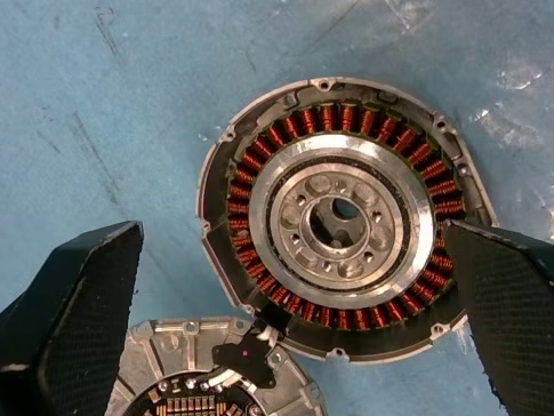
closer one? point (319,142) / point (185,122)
Point (319,142)
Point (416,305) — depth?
14.4 centimetres
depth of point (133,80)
18.6 centimetres
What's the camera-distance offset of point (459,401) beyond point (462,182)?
4.5 centimetres
